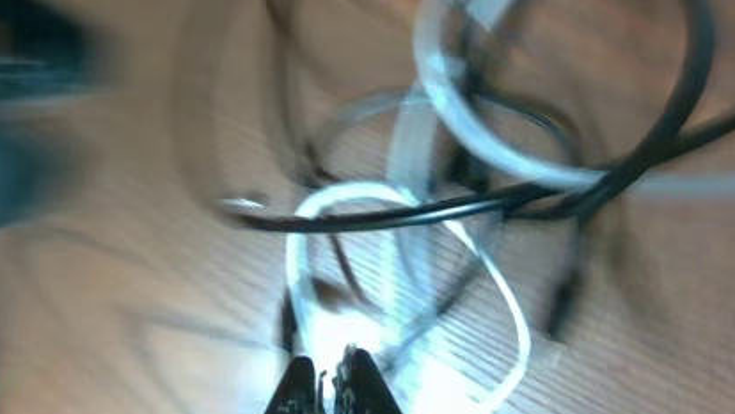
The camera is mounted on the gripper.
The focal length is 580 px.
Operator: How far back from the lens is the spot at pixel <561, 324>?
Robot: Around 25.9 centimetres.
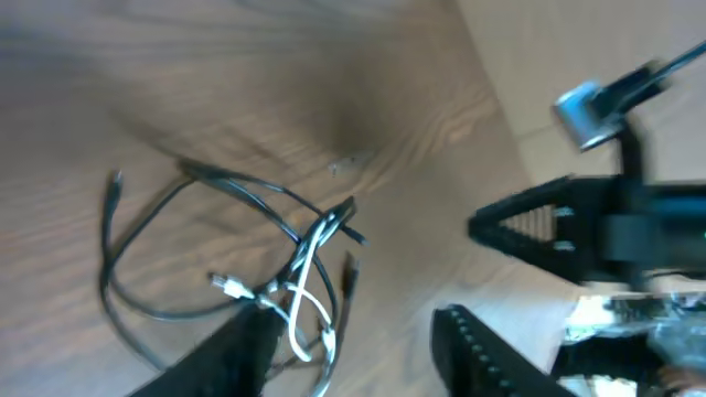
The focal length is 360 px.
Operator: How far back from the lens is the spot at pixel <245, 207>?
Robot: Around 33.7 centimetres.
